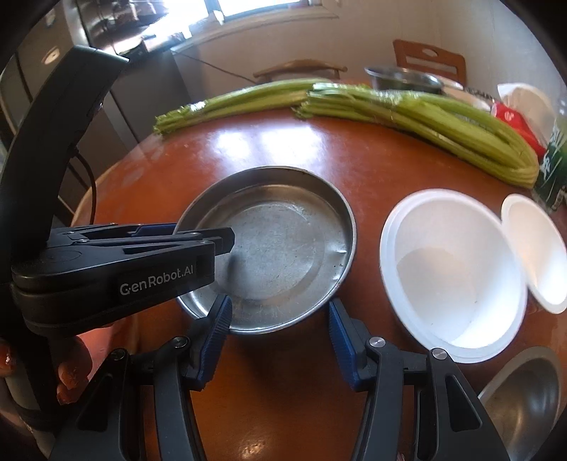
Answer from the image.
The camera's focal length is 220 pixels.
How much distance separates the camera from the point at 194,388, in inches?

2.4 in

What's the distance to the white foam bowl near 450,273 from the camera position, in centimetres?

13.2 cm

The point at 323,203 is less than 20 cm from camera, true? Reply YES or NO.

YES

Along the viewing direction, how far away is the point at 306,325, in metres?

0.138 m

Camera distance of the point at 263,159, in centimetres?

26.1 cm

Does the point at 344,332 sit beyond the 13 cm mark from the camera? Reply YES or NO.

NO

